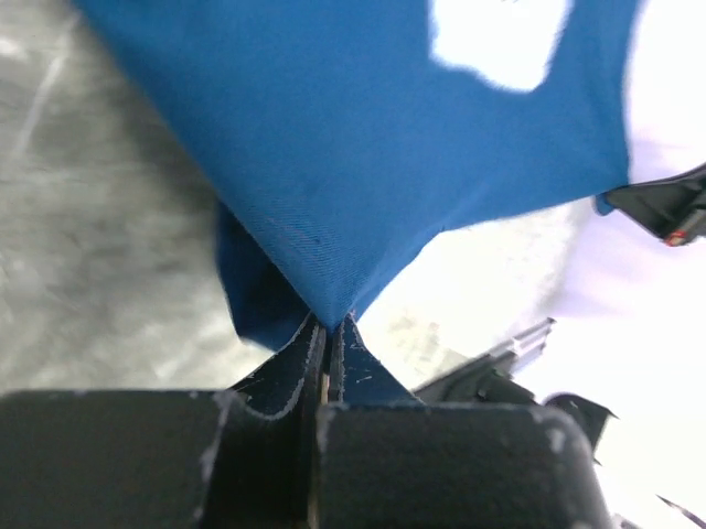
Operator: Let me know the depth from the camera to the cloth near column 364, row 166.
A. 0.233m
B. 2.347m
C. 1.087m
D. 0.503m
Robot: A.
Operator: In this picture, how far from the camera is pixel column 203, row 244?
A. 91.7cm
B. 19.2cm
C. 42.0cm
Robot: B.
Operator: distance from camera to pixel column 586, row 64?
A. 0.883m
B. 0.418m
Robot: B.
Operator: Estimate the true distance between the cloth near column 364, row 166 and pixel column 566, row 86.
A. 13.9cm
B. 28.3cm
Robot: B.
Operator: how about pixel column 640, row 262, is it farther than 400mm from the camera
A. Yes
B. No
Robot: A.
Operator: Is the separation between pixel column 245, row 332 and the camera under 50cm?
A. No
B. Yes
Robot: B.
